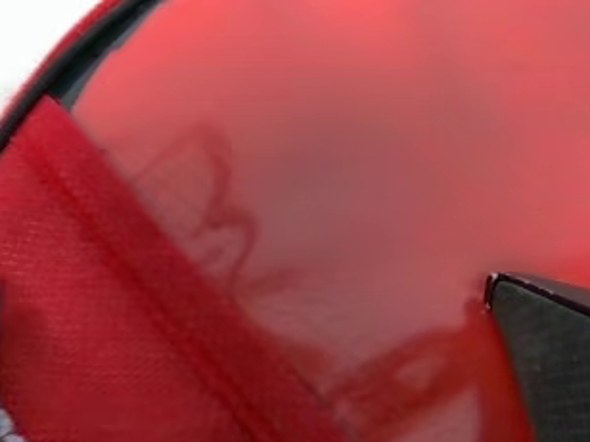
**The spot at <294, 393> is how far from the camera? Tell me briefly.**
Close to 97 mm.

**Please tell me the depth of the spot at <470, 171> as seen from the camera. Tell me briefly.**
Somewhere near 117 mm.

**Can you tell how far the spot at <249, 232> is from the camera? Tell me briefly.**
It's about 109 mm away.

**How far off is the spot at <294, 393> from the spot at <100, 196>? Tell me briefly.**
The distance is about 39 mm.

